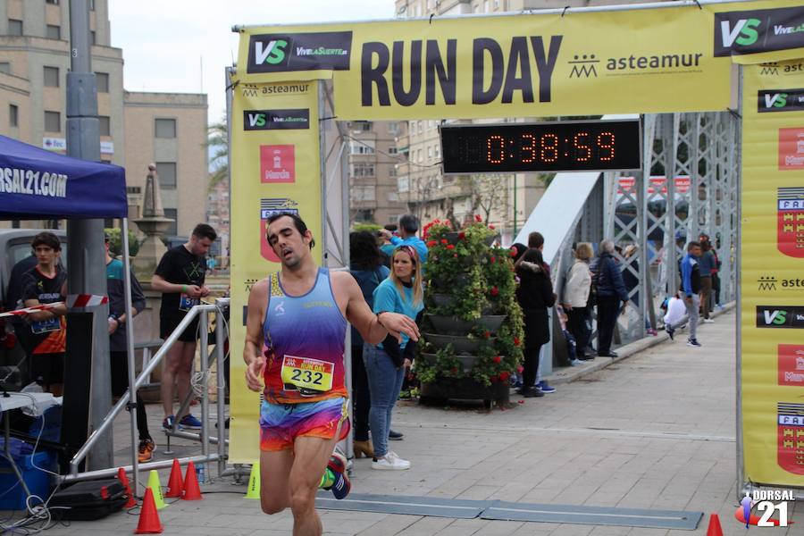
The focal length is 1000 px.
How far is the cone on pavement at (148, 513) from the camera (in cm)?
669.9
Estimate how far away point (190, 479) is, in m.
7.74
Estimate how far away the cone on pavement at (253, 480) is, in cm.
780.9
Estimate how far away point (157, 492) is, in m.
7.34
